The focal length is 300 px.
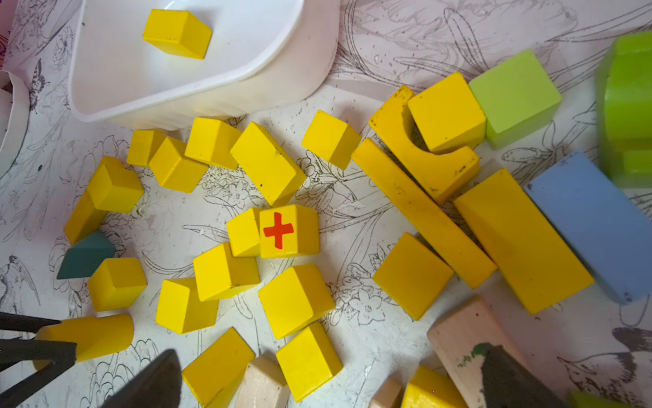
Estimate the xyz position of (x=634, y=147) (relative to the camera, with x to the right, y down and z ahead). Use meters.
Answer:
(0.130, -0.022, 0.126)

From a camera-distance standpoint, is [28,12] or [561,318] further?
[28,12]

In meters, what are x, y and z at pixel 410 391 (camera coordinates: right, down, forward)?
(0.040, 0.082, 0.146)

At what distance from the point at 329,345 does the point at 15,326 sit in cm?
24.5

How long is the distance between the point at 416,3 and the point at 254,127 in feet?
0.461

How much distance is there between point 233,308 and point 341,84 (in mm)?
176

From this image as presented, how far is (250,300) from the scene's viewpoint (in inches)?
9.06

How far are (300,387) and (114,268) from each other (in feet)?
0.627

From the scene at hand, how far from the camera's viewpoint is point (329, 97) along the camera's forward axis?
0.736 feet

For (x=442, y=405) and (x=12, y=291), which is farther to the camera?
(x=12, y=291)

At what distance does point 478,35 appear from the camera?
18.3cm

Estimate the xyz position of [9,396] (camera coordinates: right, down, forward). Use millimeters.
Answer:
(-202, 115, 202)

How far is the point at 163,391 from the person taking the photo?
0.294 feet

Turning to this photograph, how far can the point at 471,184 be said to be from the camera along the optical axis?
173mm

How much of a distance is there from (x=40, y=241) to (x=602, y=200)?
0.534 metres

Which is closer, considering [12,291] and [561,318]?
[561,318]

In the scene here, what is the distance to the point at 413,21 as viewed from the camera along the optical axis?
20.3cm

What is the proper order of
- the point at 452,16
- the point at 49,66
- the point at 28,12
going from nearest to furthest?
the point at 452,16, the point at 49,66, the point at 28,12

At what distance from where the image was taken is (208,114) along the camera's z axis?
0.792 ft

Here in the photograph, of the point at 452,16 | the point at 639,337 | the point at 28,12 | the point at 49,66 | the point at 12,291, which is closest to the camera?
the point at 639,337

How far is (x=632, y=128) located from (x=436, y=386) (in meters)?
0.143

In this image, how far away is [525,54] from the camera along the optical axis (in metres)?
0.143

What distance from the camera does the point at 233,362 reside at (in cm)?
21.6
